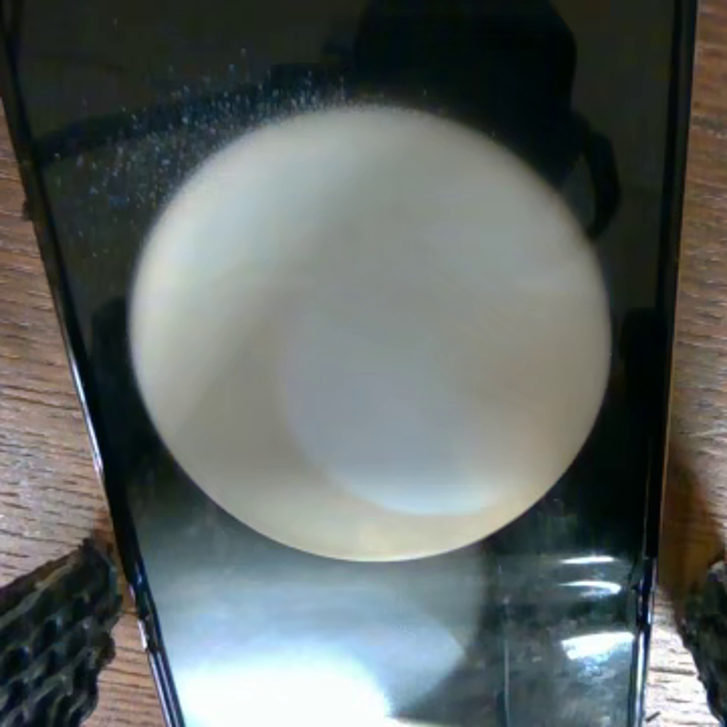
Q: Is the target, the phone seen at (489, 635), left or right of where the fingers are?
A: right
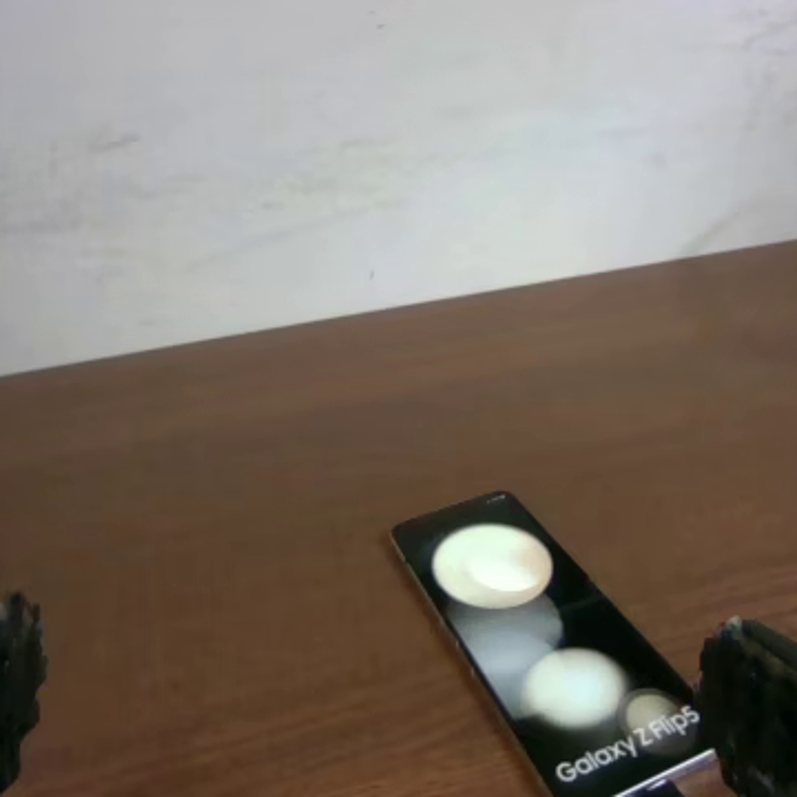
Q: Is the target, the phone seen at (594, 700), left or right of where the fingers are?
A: right
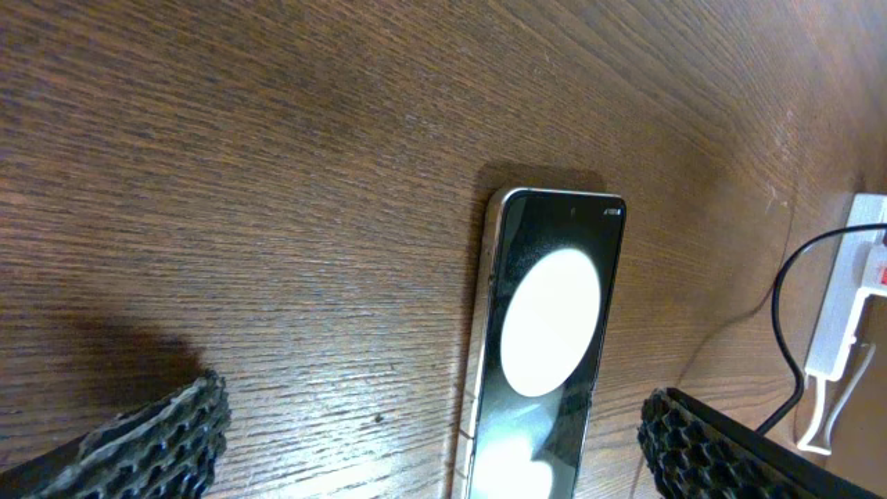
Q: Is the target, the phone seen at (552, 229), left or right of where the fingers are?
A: right
